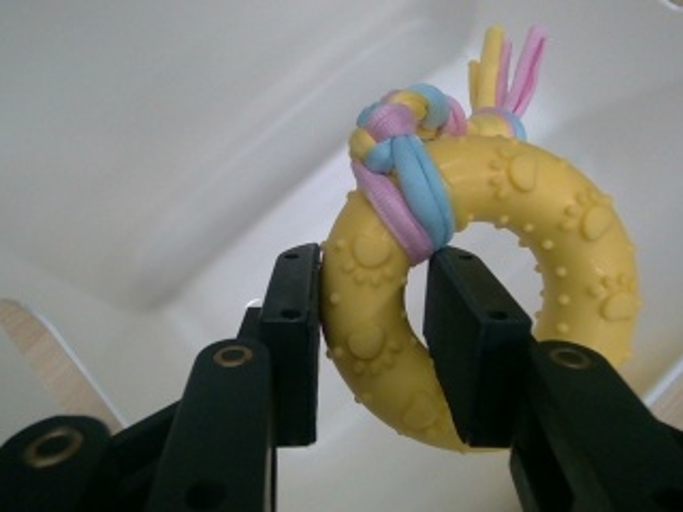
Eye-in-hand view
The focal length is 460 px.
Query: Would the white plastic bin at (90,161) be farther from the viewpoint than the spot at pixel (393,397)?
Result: yes
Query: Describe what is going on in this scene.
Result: A black two-fingered gripper is positioned around one side of a yellow ring toy, with one finger through the ring's hole. The ring has raised paw prints and dots, and a pink, blue and yellow fabric cord is tied to it. Behind it is a smooth white container, with bits of a light wooden surface showing at the edges.
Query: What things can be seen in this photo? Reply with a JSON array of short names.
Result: ["yellow ring toy", "braided fabric cord", "black gripper fingers", "white bin", "wooden surface"]
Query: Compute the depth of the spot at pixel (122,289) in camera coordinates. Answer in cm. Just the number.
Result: 22.7
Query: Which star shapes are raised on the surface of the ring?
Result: They're paw prints, not stars.
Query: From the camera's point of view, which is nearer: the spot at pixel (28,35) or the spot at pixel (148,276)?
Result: spot at pixel (28,35)
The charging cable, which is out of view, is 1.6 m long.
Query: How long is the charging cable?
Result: The charging cable is 1.6 m long.
